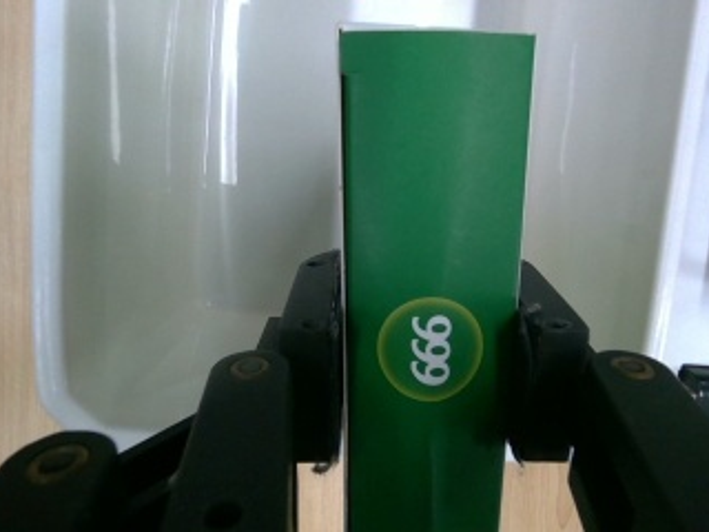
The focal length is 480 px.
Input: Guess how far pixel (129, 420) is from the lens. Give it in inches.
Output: The camera is 5.3 inches from pixel (129, 420).
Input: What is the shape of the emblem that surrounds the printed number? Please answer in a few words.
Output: A circle
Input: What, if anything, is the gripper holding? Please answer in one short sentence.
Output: The gripper is holding a green box.
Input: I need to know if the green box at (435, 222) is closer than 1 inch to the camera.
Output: no
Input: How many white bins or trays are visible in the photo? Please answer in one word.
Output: One
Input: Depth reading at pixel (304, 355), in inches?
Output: Approximately 3.1 inches.
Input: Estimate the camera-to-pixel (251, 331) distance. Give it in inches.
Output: The camera is 10.1 inches from pixel (251, 331).
